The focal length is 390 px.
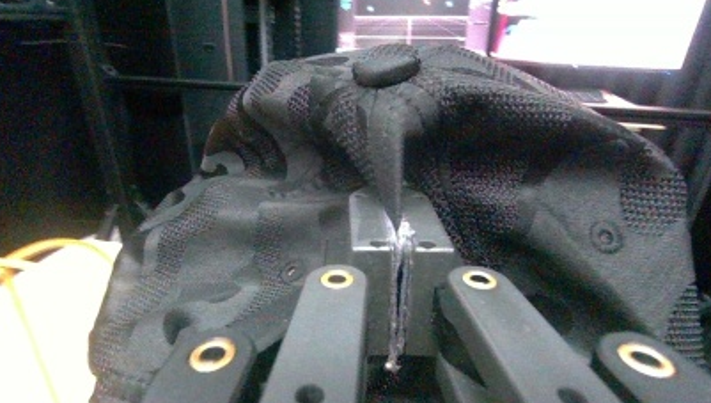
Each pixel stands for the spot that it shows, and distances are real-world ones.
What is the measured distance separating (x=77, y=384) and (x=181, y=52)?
3.781ft

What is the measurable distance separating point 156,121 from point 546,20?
1.44 m

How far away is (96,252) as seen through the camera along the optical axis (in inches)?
25.95

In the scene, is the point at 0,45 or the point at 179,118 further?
the point at 179,118

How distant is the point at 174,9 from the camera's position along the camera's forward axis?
1.22m

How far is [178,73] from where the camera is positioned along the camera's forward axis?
132.4 centimetres

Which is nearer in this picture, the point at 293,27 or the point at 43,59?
the point at 43,59

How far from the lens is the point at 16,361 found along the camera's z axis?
1.497 ft

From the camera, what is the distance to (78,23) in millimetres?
1167

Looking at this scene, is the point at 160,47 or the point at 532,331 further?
the point at 160,47

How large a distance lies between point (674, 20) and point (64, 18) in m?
1.89

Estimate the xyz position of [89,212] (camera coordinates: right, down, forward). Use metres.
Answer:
(-1.037, 0.041, 1.469)

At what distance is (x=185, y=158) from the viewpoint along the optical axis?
4.912 feet

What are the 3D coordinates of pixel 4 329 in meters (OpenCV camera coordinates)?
(-0.469, 0.171, 0.501)

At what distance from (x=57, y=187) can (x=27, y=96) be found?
1.050ft

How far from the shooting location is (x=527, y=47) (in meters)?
1.34

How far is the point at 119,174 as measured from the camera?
1454 millimetres

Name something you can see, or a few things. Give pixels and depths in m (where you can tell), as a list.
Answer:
- cap (504, 141)
- lit screen (593, 23): 1.273 m
